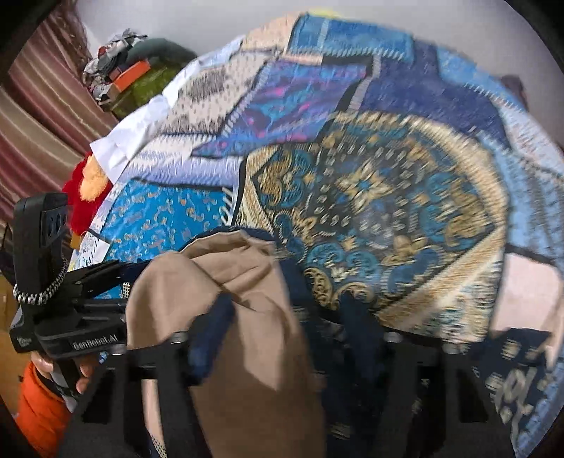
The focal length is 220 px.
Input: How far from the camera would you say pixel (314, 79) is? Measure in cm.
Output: It's roughly 30.5 centimeters from the lens.
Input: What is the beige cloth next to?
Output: The beige cloth is next to the blue patterned patchwork fabric.
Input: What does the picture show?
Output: A colorful patchwork fabric fills much of the view, with a beige cloth and black gripper fingers in front of it and a hand by a black device at the left.
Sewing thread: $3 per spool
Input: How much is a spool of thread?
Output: $3 per spool
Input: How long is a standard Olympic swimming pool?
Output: 50 meters
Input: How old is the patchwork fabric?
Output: I can't tell its age from the photo.
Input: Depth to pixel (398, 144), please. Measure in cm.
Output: Approximately 13.9 centimeters.
